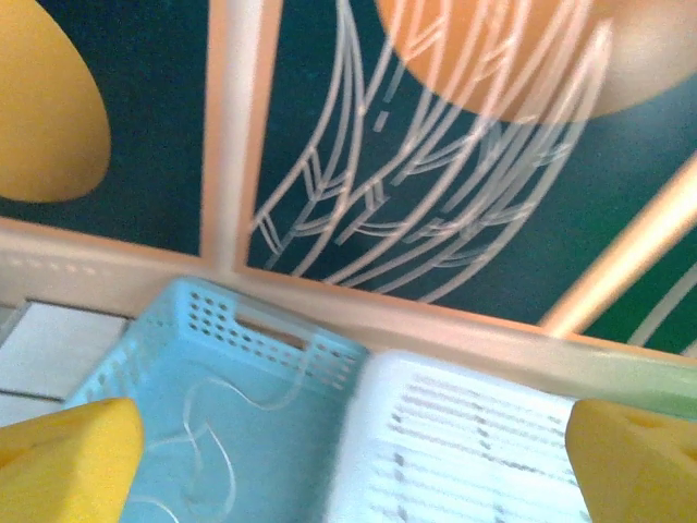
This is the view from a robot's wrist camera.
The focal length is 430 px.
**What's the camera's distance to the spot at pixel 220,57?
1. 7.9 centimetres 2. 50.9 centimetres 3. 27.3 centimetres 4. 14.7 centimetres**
3

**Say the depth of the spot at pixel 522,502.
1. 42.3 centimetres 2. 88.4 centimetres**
1

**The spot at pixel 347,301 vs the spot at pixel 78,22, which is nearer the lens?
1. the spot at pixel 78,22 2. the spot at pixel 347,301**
1

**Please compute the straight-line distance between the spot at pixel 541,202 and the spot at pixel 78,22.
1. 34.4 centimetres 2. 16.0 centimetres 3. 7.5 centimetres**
1

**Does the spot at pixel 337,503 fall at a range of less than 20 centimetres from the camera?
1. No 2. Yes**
1

